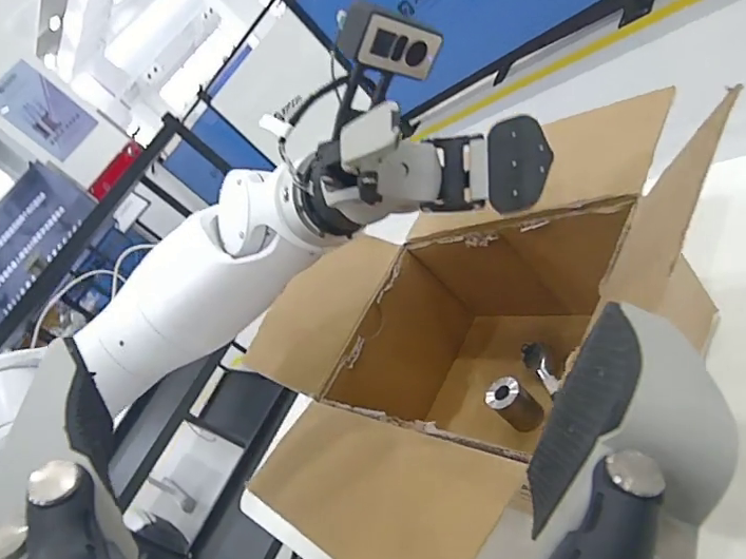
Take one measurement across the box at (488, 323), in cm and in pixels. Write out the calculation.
Actual size ≈ 43.6 cm
Edges: (289, 522), (651, 161)
Size in pixels = √((651 − 289)² + (522 − 161)²) = 511 px
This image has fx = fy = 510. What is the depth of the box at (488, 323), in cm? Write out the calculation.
Distance from the camera = focal length × actual size ÷ size in pixels = 510 × 43.6 ÷ 511 = 43.5 cm
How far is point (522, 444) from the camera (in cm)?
52.5
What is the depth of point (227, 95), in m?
3.586
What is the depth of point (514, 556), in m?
0.471
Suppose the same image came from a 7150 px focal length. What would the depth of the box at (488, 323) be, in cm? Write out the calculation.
Distance from the camera = focal length × actual size ÷ size in pixels = 7150 × 43.6 ÷ 511 = 610.1 cm
